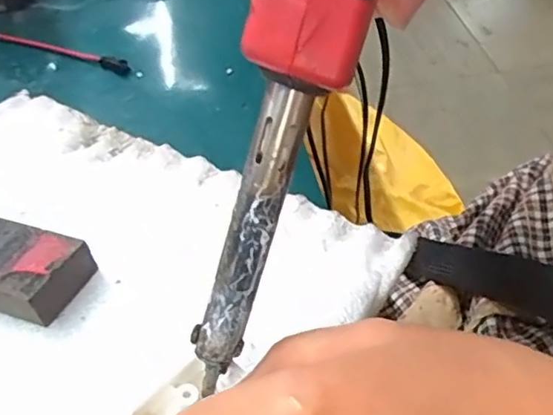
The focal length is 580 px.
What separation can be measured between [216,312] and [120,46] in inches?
10.86

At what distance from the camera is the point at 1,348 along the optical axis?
22.9cm

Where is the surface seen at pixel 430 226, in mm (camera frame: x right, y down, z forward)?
(108, 13, 395)

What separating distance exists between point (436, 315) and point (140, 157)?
0.185 m

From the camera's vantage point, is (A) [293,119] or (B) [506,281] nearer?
(A) [293,119]

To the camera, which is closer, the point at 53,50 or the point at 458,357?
the point at 458,357

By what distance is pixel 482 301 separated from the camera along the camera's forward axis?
0.927 ft

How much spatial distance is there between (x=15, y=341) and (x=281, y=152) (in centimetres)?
13.9

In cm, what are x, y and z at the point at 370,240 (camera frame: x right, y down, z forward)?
(4.5, 1.6, 27.2)

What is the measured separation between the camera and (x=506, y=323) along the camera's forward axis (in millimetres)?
276

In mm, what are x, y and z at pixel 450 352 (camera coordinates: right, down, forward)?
(42, 35, 132)

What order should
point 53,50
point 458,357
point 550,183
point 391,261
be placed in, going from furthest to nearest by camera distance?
point 53,50 > point 550,183 > point 391,261 > point 458,357

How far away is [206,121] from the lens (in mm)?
354

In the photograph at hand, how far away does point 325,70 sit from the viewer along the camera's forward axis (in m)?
0.143

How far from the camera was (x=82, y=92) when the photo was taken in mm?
379

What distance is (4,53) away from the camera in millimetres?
405

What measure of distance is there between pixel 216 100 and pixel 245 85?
22 millimetres

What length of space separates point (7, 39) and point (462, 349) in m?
0.383

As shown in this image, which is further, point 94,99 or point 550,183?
point 94,99

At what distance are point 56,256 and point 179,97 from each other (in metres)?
0.162

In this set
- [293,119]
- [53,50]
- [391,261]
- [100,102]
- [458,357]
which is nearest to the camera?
[458,357]

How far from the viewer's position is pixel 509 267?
274 millimetres

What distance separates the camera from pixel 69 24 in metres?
0.430
